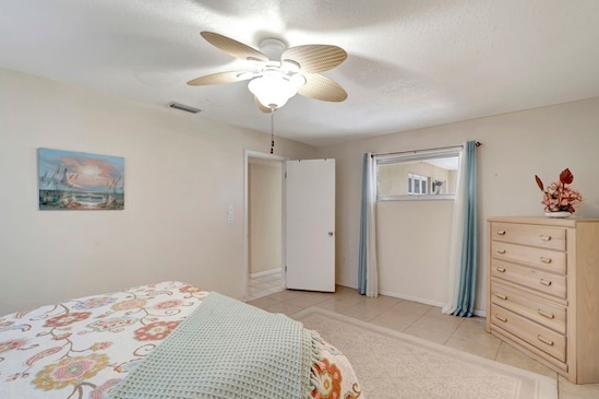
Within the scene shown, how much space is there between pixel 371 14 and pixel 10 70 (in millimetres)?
2645

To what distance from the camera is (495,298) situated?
271cm

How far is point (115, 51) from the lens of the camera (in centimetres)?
193

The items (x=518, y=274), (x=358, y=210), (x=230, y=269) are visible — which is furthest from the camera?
(x=358, y=210)

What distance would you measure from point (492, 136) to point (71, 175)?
4211 mm

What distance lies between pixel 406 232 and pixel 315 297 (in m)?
1.57

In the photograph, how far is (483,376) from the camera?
80.1 inches

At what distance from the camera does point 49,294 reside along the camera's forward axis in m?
2.33

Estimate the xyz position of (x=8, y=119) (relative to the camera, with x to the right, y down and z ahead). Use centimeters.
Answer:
(-218, -59, 218)

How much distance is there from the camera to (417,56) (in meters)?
1.91

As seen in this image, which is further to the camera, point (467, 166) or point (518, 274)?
point (467, 166)

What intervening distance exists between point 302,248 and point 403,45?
3168mm

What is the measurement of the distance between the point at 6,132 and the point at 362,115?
3.10 meters

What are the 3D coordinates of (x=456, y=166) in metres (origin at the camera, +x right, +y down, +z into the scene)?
(1.96, -0.40, 3.48)

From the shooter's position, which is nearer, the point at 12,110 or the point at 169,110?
the point at 12,110

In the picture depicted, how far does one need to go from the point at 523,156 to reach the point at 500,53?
1.64m

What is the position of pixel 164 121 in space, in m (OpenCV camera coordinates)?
(-1.42, -0.81, 3.03)

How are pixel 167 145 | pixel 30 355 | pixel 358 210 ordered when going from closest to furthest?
pixel 30 355
pixel 167 145
pixel 358 210

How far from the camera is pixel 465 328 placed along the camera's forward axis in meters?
2.88

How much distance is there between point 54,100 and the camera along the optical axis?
93.6 inches

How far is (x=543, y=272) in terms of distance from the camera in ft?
7.29

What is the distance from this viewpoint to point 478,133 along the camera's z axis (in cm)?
325

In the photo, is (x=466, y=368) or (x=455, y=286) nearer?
(x=466, y=368)
